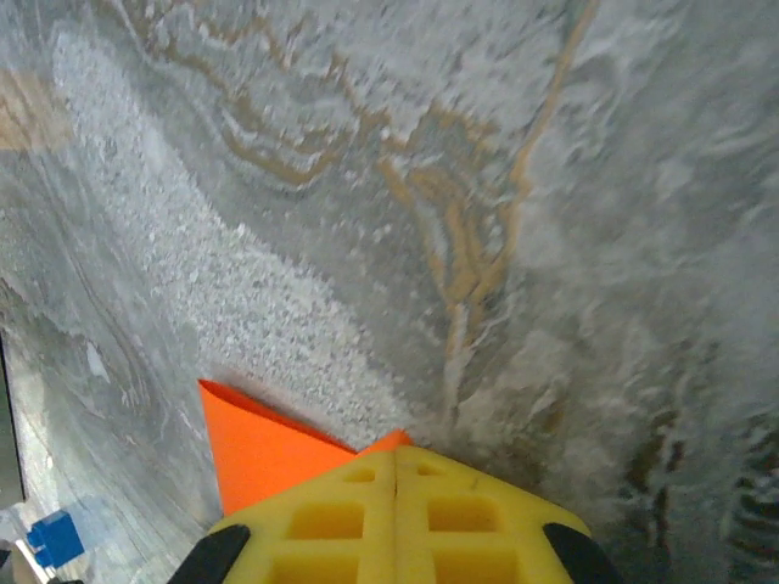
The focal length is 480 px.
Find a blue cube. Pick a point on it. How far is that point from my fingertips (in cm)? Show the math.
Where the fingertips would meet: pixel (396, 472), depth ≈ 9.3 cm
Blue cube: pixel (55, 534), depth ≈ 34.3 cm
Ahead = object depth - fingertip depth = 34.3 - 9.3 = 25.0 cm
Right of the fingertips ≈ -24.6 cm
Down from the fingertips ≈ 14.1 cm
Straight-line distance = √(ahead² + right² + down²) = √(25.0² + (-24.6)² + 14.1²) = 37.8 cm
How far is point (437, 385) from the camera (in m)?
0.08
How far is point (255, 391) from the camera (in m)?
0.12
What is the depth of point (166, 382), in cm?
16.3
